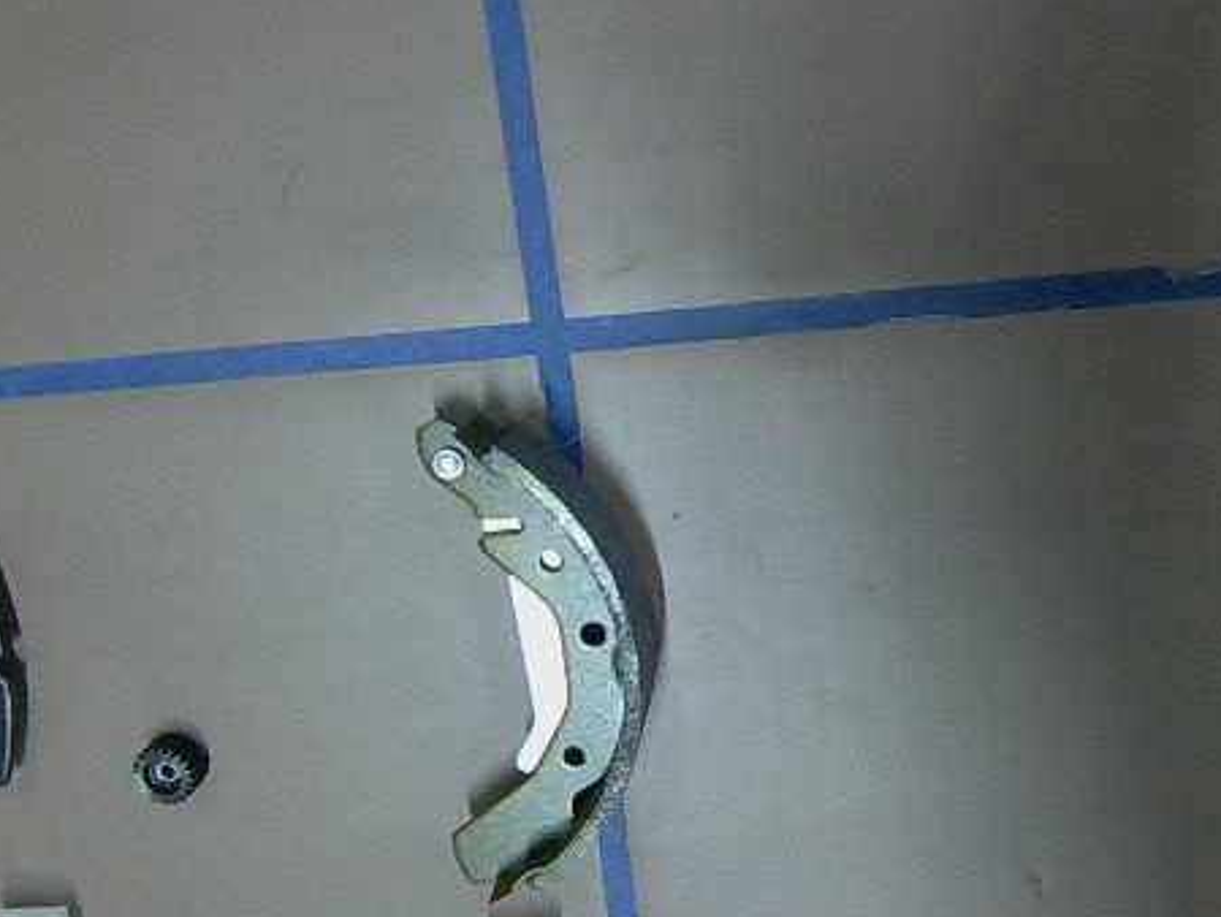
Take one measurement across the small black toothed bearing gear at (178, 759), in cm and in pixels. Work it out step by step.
Actual size ~ 2.4 cm
Edge pixels: (145, 793), (196, 741)
Size in pixels = sqrt((196 - 145)**2 + (793 - 741)**2) = 73 px
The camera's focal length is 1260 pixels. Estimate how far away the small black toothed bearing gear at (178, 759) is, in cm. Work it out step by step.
Depth = focal length * actual size / size in pixels = 1260 * 2.4 / 73 = 41.4 cm
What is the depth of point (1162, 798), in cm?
40.0
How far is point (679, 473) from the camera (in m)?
0.380
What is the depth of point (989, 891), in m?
0.415
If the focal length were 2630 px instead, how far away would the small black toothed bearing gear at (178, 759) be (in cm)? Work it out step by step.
Depth = focal length * actual size / size in pixels = 2630 * 2.4 / 73 = 86.5 cm
